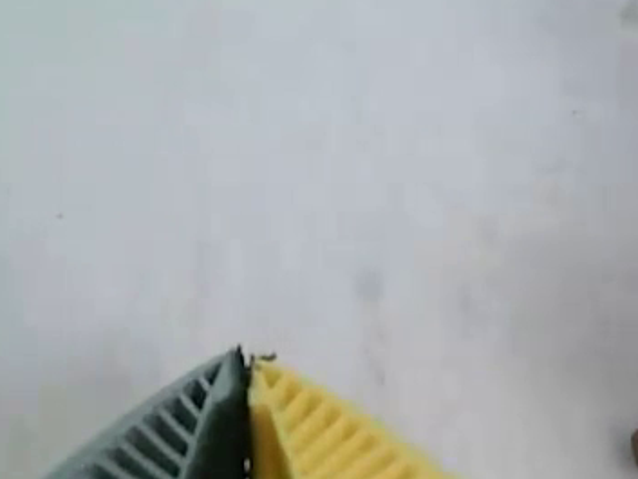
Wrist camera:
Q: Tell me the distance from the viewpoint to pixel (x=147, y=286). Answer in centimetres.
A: 21.4cm.
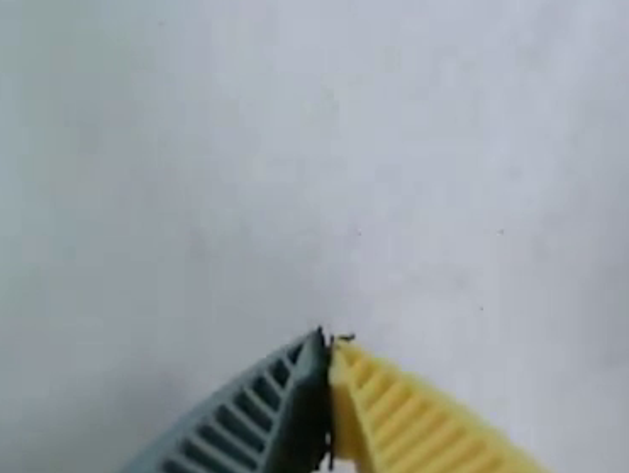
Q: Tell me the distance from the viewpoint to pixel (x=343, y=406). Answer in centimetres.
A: 11.6cm.
